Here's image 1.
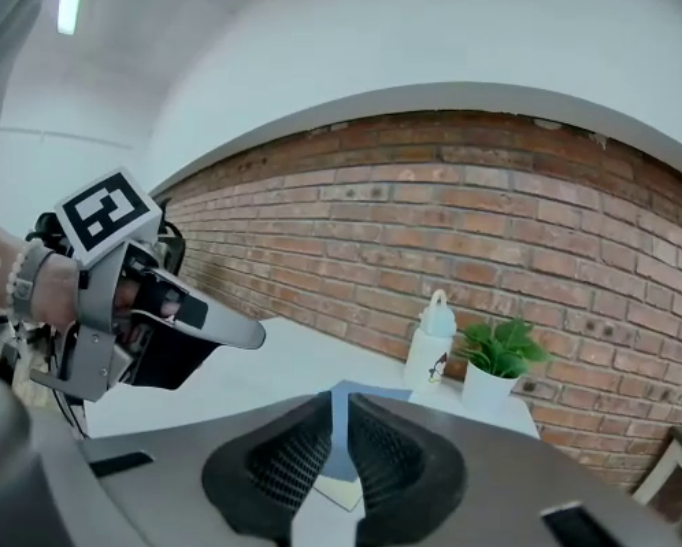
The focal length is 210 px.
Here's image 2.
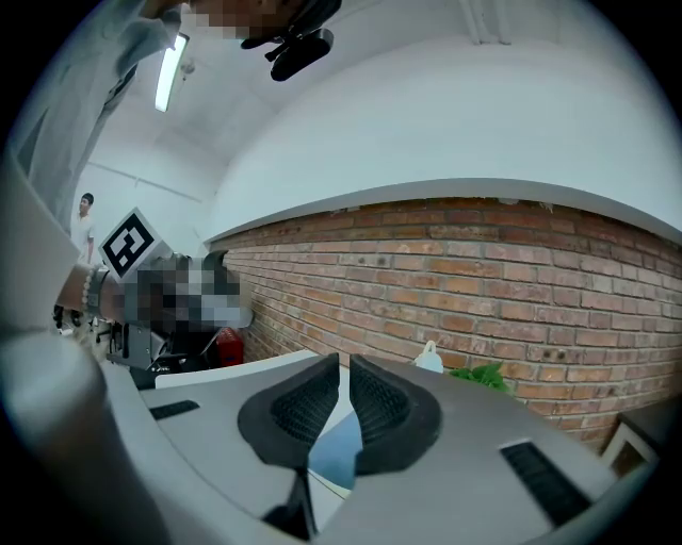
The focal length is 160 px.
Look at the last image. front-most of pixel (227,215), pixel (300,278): pixel (300,278)
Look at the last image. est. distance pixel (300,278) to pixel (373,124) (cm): 86.3
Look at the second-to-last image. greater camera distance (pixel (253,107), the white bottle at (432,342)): pixel (253,107)
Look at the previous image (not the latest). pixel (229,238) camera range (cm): 97.3
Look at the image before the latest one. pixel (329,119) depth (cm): 60.0
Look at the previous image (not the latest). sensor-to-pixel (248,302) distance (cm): 88.4
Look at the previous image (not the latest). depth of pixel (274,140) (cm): 82.3
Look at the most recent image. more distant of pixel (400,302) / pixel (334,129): pixel (334,129)
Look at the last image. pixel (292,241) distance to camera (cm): 97.3
